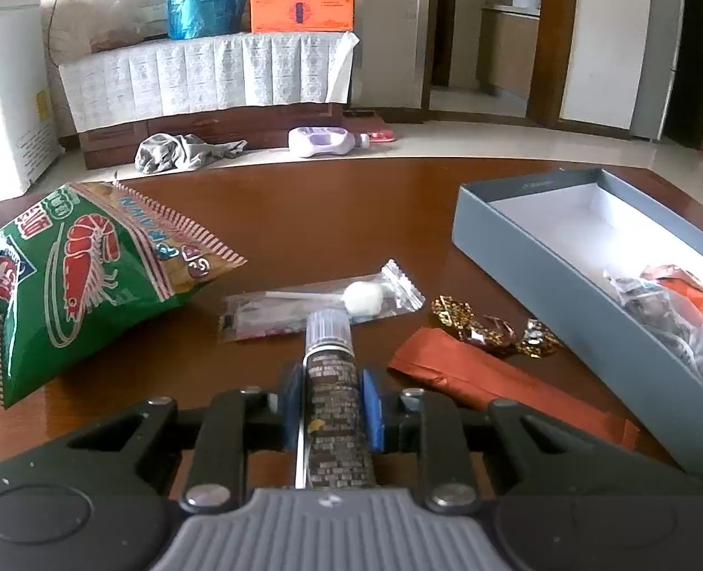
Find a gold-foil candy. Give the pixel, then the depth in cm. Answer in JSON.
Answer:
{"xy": [489, 329], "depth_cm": 21.9}

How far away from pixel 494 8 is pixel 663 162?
209.4 centimetres

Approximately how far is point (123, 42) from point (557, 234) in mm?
2125

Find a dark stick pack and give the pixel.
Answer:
[328,381]

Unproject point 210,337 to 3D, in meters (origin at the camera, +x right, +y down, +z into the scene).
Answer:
(-0.072, 0.027, 0.207)

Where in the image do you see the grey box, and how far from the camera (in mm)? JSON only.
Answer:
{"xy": [533, 259], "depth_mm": 228}

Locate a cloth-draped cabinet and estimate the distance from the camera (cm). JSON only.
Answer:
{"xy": [208, 74], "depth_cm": 156.6}

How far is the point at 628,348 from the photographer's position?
175mm

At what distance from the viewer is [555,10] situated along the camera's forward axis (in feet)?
7.45

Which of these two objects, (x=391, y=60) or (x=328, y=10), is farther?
(x=391, y=60)

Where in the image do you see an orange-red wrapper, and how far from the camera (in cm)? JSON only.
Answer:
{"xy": [499, 387], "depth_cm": 18.0}

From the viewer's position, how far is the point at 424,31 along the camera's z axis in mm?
2050

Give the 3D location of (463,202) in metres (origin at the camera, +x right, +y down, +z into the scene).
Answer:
(0.075, -0.055, 0.270)

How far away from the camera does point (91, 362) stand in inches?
7.29

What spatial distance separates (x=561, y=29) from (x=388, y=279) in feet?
10.21

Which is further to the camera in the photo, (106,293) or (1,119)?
(1,119)

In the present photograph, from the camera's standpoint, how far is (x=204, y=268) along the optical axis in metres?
0.21

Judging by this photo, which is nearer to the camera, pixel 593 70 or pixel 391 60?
pixel 391 60

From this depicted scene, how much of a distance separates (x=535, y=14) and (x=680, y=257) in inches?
137.22

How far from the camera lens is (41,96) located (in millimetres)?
1514

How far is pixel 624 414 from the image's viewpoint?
0.577 ft

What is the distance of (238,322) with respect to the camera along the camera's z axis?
0.22 meters

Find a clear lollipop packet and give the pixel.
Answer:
(321, 301)
